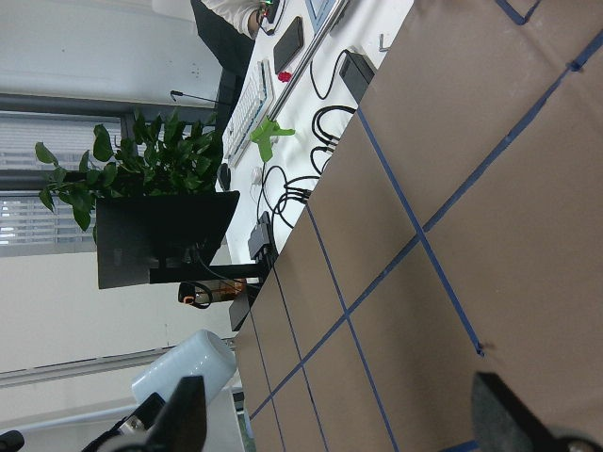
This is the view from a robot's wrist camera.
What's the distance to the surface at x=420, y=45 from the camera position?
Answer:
21.2 in, roughly.
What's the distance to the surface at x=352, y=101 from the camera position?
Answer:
32.1 in, roughly.
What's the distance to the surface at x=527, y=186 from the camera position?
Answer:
16.5 in, roughly.
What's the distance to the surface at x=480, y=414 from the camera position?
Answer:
5.4 in, roughly.
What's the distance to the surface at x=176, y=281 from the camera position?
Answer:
45.4 in, roughly.
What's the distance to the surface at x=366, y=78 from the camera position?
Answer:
29.0 in, roughly.
